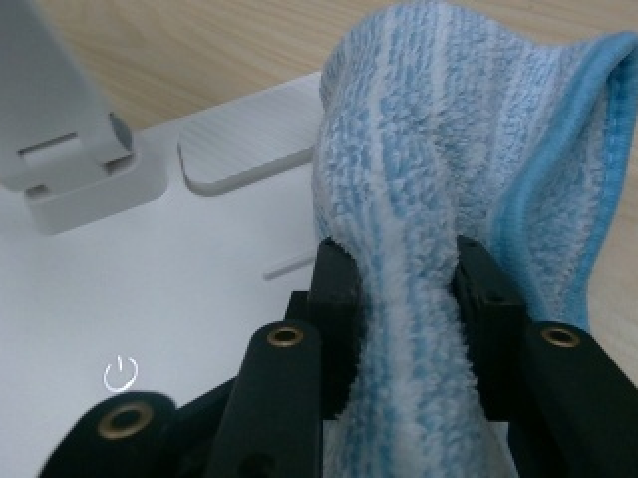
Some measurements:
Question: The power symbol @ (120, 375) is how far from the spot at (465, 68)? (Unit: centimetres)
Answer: ~13.7 cm.

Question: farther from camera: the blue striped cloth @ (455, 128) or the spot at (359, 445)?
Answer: The blue striped cloth @ (455, 128).

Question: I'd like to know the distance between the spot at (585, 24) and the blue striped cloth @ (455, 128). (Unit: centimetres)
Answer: ~16.9 cm.

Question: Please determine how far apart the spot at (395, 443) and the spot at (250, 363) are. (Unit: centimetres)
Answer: ~2.5 cm.

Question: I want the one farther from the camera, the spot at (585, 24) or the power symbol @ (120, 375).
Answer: The spot at (585, 24).

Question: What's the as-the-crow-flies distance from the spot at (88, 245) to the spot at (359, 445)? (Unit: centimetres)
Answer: ~14.8 cm.

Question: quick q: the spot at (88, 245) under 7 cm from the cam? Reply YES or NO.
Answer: NO.

